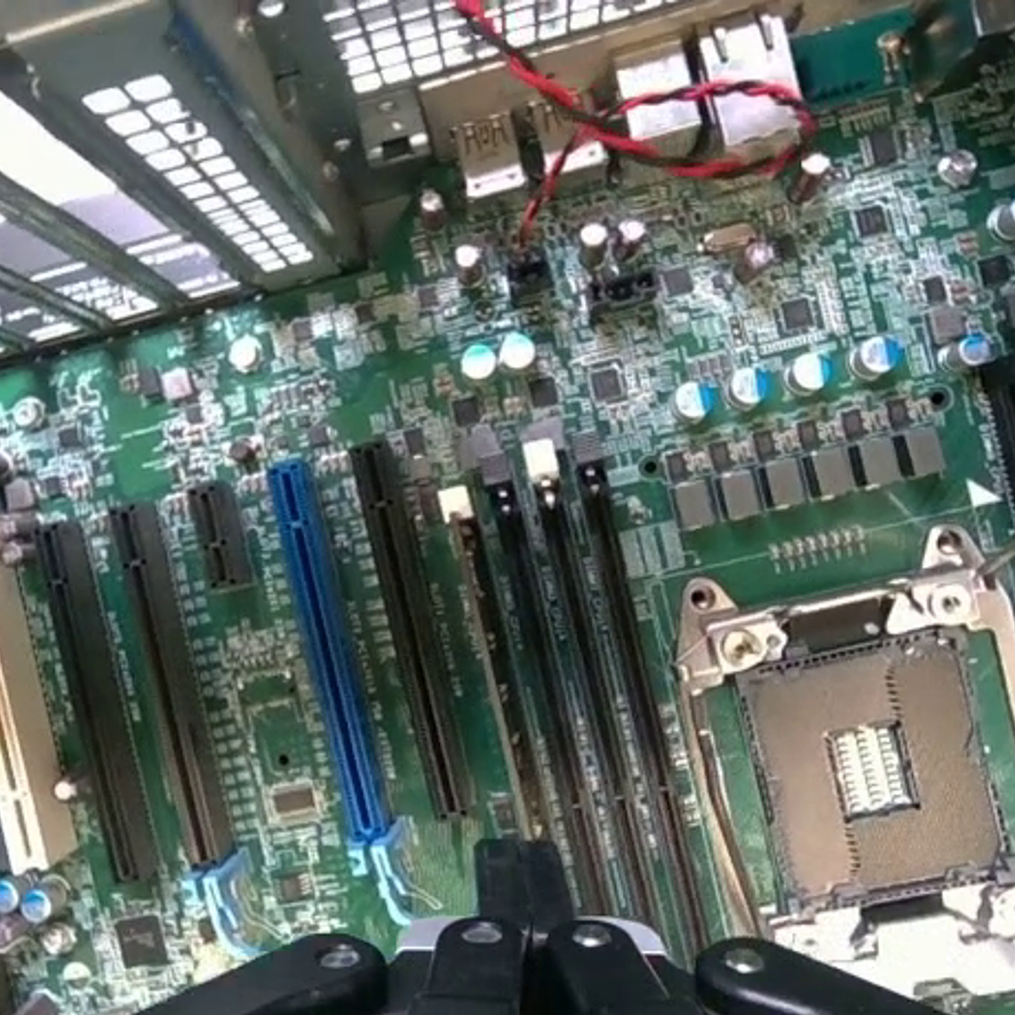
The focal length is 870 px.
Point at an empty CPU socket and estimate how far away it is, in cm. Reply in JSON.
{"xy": [879, 760], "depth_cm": 19.9}
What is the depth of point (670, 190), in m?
0.203
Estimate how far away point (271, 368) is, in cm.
21.4
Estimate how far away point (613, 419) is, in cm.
20.5
